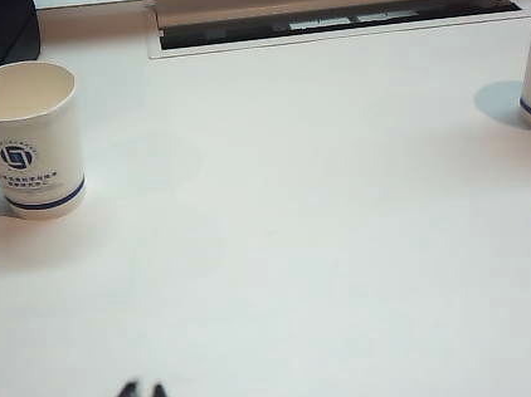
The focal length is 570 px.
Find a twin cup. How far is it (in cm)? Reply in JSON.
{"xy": [24, 140], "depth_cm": 33.4}
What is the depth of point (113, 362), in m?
0.29
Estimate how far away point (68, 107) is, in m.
0.34
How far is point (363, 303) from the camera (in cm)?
31.3
